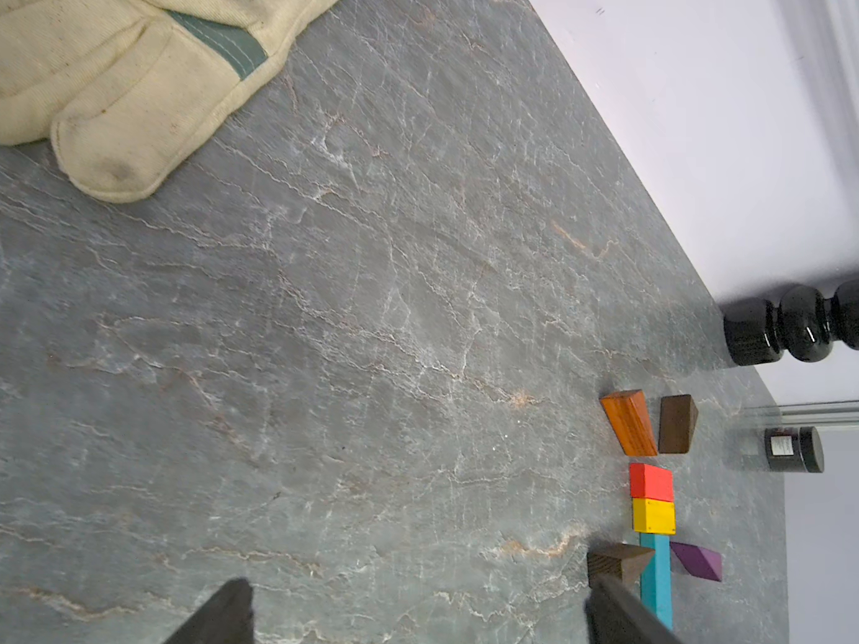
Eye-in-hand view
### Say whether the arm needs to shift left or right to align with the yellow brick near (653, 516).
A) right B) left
A

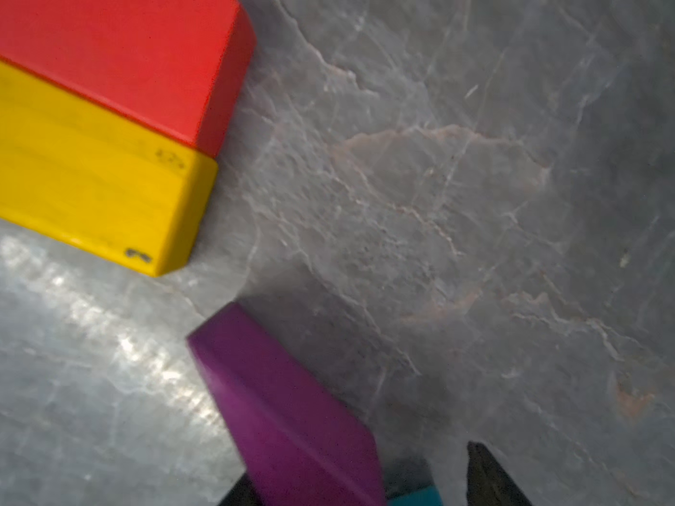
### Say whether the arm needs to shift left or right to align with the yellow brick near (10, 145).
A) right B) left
B

